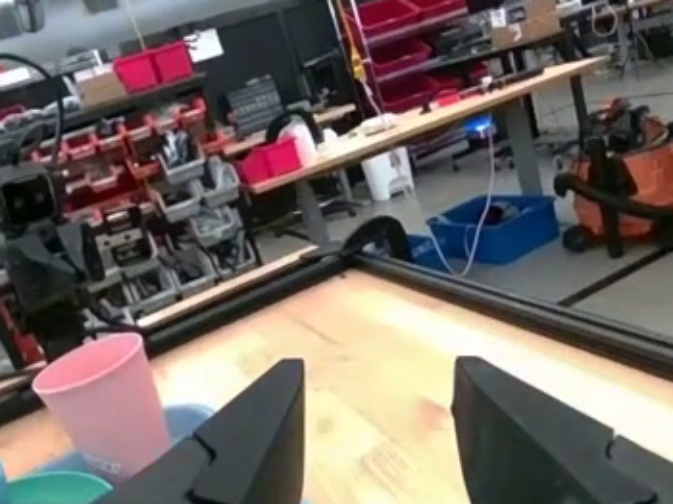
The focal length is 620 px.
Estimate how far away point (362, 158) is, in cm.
242.3
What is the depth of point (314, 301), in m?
0.739
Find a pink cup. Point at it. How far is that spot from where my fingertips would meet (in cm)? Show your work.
Where the fingertips would meet: at (376, 380), depth ≈ 10.9 cm
Pink cup: at (93, 385), depth ≈ 42.6 cm
Forward = object depth - fingertip depth = 42.6 - 10.9 = 31.7 cm
Right of the fingertips ≈ -16.4 cm
Down from the fingertips ≈ 5.8 cm
Straight-line distance = √(forward² + right² + down²) = √(31.7² + (-16.4)² + 5.8²) = 36.2 cm
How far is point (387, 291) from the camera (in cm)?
70.1
